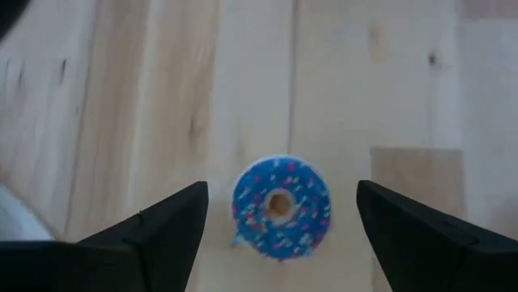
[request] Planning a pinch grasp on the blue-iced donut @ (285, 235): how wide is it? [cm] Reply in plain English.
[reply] A gripper closing on the blue-iced donut @ (285, 235) needs an opening of about 4.5 centimetres.
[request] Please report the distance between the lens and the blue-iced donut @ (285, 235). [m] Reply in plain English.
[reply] The blue-iced donut @ (285, 235) appears at a camera distance of 0.118 metres.
